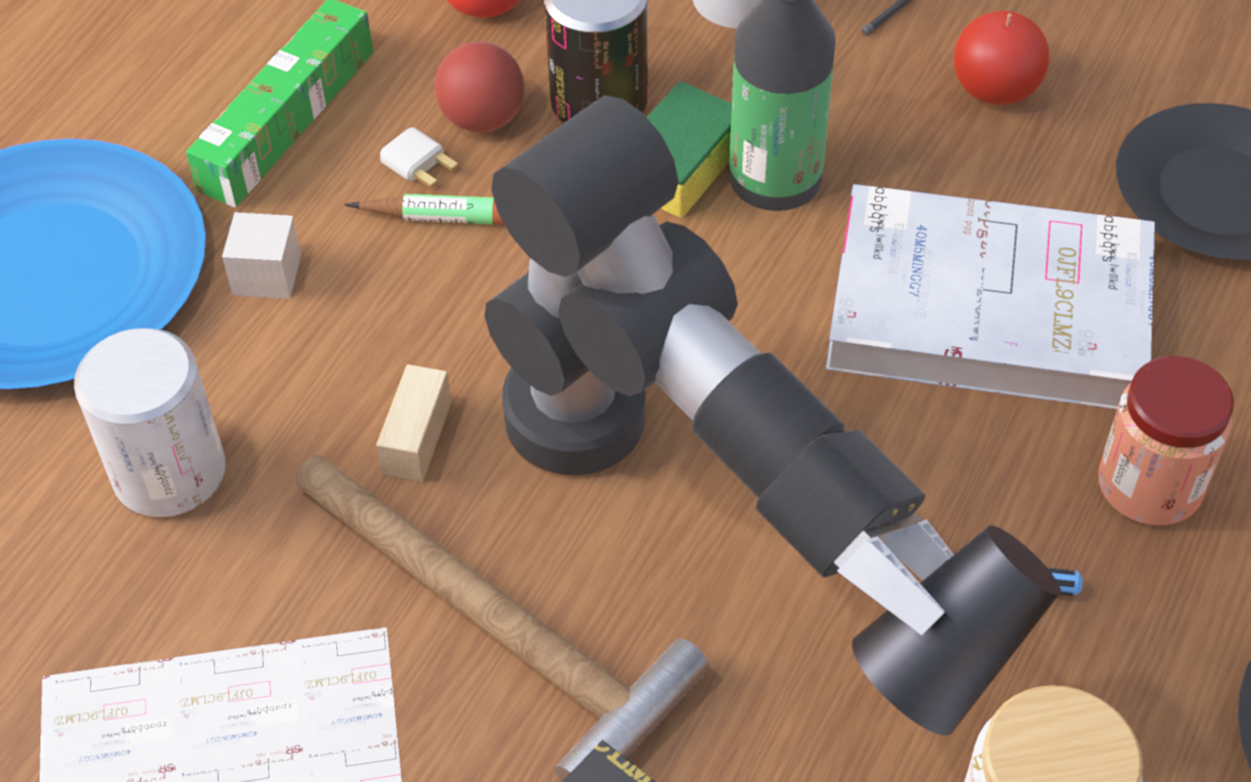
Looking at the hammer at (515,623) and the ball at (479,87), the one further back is the ball.
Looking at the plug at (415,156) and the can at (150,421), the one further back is the plug.
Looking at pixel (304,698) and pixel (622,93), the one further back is pixel (622,93).
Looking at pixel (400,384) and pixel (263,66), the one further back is pixel (263,66).
